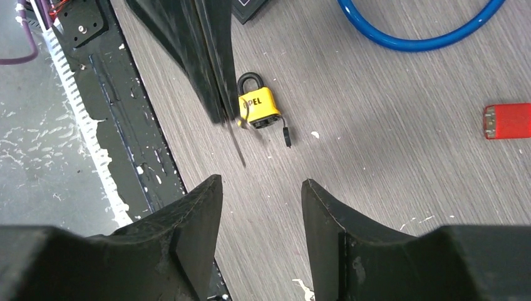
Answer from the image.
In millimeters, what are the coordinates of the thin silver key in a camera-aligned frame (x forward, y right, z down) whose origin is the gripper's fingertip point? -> [201, -40, -31]
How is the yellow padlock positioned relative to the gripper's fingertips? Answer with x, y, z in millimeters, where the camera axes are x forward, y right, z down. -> [161, -7, -67]
